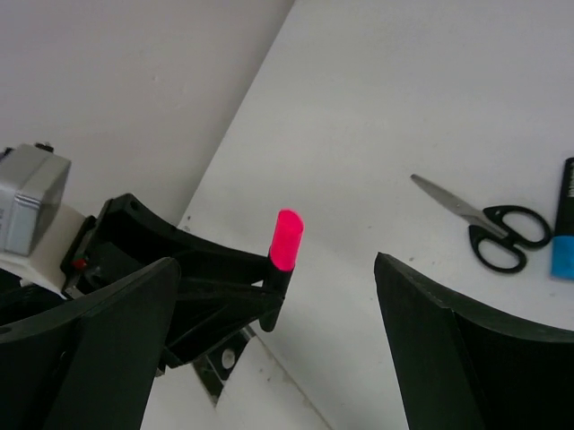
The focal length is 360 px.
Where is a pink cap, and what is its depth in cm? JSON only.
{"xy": [290, 226], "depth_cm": 22.5}
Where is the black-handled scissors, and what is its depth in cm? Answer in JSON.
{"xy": [487, 223], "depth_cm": 33.9}
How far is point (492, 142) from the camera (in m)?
0.36
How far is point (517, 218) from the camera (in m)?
0.33
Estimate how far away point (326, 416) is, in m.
0.40
